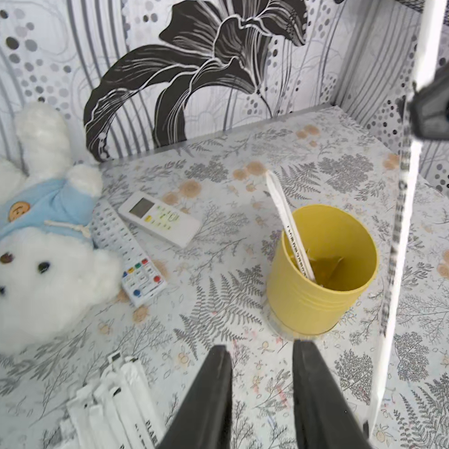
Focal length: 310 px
Side of the yellow cup the gripper is on (as seen in the image): left
compared to the soft toy, the yellow cup is more to the right in this shot.
